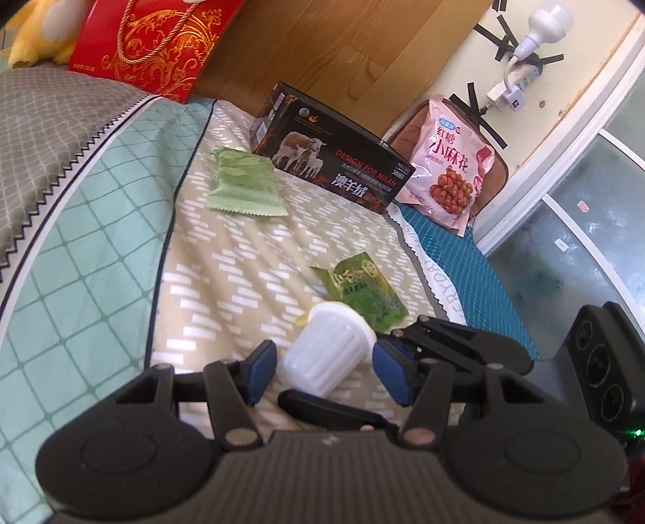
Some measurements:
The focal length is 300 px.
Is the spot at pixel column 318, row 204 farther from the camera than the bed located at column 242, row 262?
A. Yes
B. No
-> A. Yes
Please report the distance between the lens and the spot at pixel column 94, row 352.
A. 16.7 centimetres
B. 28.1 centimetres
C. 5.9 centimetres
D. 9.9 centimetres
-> D. 9.9 centimetres
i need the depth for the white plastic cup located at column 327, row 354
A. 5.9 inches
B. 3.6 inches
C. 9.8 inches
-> A. 5.9 inches
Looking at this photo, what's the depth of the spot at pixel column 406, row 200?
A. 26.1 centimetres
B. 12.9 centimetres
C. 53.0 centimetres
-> C. 53.0 centimetres
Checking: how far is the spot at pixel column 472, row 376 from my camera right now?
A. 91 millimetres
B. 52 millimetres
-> A. 91 millimetres
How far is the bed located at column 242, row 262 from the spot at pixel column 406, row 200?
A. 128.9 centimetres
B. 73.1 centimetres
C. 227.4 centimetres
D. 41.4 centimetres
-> D. 41.4 centimetres
